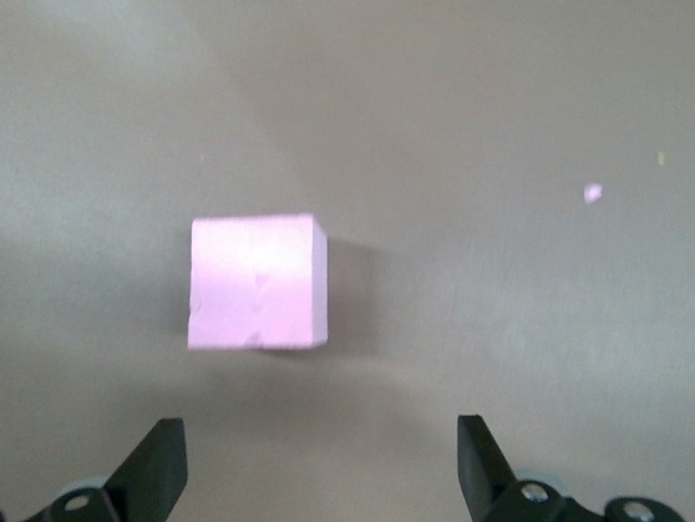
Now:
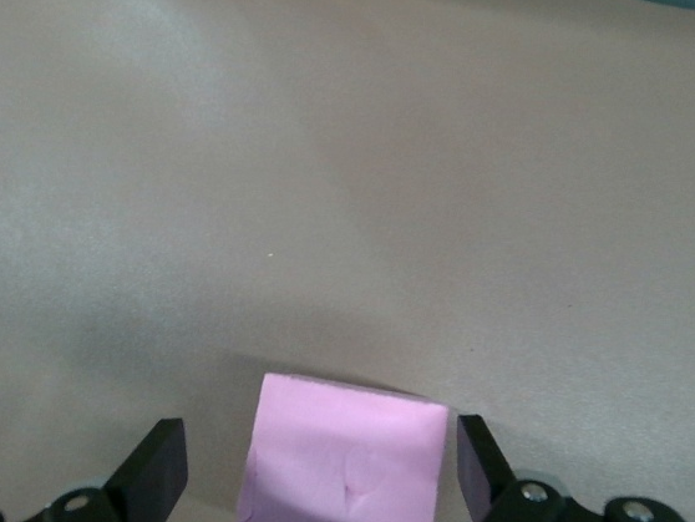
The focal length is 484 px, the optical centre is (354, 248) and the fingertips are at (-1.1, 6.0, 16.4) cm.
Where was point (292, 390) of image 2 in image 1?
[210, 228]
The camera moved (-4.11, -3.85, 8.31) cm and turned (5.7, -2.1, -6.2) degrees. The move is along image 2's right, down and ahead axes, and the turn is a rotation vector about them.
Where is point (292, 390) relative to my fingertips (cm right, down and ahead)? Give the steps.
In image 1: (210, 228)
Lens distortion: small
Corrected for the turn = (210, 228) rotated by (-5.7, 2.1, 6.2) degrees = (230, 262)
Parallax in y = 262 − 390 = -128 px
Pixels from centre = 262 − 248 = 14 px
Depth = (focal length × move down − pixels from centre × move ahead) ÷ parallax = (484 × (-3.85) − 14 × 8.31) ÷ (-128) = (-1863.4 − 116.34) ÷ (-128) = -1979.74 ÷ (-128) = 15.5 cm
Right of the camera = (x − centre x) × depth ÷ focal length = (292 − 354) × 15.5 ÷ 484 = -2.0 cm
Down from the camera = (y − centre y) × depth ÷ focal length = (390 − 248) × 15.5 ÷ 484 = 4.5 cm
From the fingertips = (right, down, depth) − fingertips = (-2.0, 4.5, 15.5) − (-1.1, 6.0, 16.4) = (-0.9, -1.5, -0.9) cm
Between the fingers? maybe
